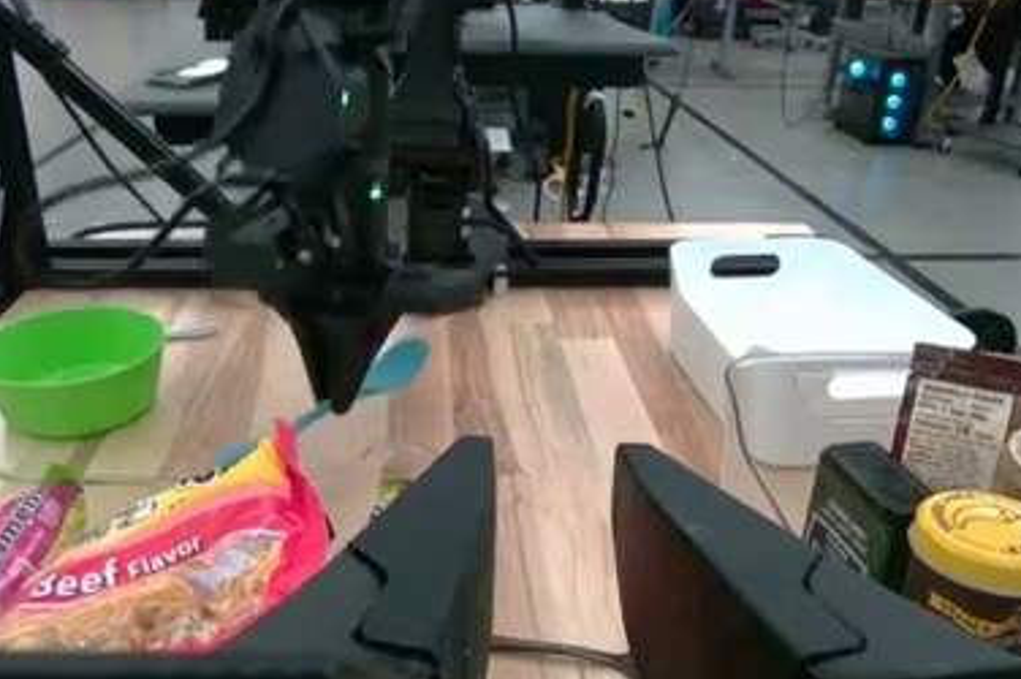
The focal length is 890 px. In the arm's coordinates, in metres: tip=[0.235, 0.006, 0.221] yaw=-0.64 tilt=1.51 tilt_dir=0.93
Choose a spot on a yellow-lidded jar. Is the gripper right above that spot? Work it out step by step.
Yellow-lidded jar: at (992, 549)
Spot straight below the gripper: below the image
Gap right in the image ≈ 0.169 m
Gap up in the image ≈ 0.150 m
Image right, in the arm's axes = (cos(yaw), sin(yaw)) = (cos(-0.64), sin(-0.64)) = (0.802, -0.597)
Image up, in the arm's axes = (-sin(yaw), cos(yaw)) = (0.597, 0.802)
Move = gap right * image right + gap up * image up = 0.169 * (0.802, -0.597) + 0.150 * (0.597, 0.802) = (0.225, 0.019) m
Target = tip + move = (0.235, 0.006) + (0.225, 0.019) = (0.460, 0.025) m
Length of the move = sqrt(0.225^2 + 0.019^2) = 0.226 m
Lined up (within 0.02 m)? 0.226 >= 0.02, so no
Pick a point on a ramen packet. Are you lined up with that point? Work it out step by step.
Ramen packet: at (207, 552)
Spot straight below the gripper: below the image
Gap right in the image ≈ -0.092 m
Gap up in the image ≈ 0.134 m
Image right, in the arm's axes = (cos(yaw), sin(yaw)) = (cos(-0.64), sin(-0.64)) = (0.802, -0.597)
Image up, in the arm's axes = (-sin(yaw), cos(yaw)) = (0.597, 0.802)
Move = gap right * image right + gap up * image up = -0.092 * (0.802, -0.597) + 0.134 * (0.597, 0.802) = (0.006, 0.162) m
Target = tip + move = (0.235, 0.006) + (0.006, 0.162) = (0.241, 0.168) m
Length of the move = sqrt(0.006^2 + 0.162^2) = 0.162 m
Lined up (within 0.02 m)? 0.162 >= 0.02, so no
